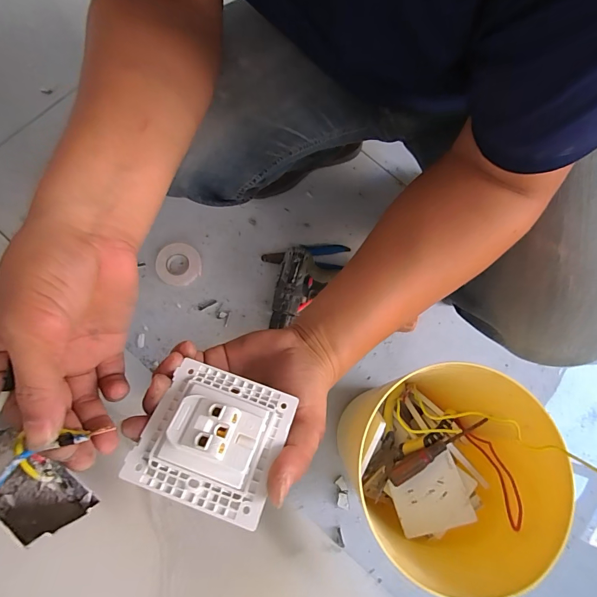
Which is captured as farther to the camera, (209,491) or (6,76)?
(6,76)

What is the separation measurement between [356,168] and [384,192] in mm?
78

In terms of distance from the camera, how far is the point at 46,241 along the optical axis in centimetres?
20.0

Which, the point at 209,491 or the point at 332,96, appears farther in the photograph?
the point at 332,96

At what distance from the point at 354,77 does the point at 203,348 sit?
1.618 ft

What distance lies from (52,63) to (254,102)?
2223 mm

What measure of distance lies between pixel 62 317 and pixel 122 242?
0.209ft

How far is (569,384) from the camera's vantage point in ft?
2.301

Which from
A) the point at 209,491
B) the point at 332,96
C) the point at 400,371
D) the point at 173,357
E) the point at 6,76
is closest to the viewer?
the point at 209,491

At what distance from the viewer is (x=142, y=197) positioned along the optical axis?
252 millimetres

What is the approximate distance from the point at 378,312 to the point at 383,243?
0.190 feet

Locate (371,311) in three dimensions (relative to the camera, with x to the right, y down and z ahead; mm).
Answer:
(60, 11, 299)

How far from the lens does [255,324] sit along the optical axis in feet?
2.220

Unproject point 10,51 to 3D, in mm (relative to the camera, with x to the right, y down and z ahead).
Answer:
(-1392, -1196, 1764)

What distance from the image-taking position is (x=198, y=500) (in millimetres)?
216

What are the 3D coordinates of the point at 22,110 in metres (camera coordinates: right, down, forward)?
(-1.331, -0.905, 1.759)

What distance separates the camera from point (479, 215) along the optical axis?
0.276 metres

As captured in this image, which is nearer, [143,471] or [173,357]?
[143,471]

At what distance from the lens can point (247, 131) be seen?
0.386 metres

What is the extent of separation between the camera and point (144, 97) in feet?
0.863

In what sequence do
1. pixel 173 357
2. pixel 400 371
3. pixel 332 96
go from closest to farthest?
pixel 173 357 < pixel 332 96 < pixel 400 371

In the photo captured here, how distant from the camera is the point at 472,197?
281 mm

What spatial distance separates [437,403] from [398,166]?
19.95 inches
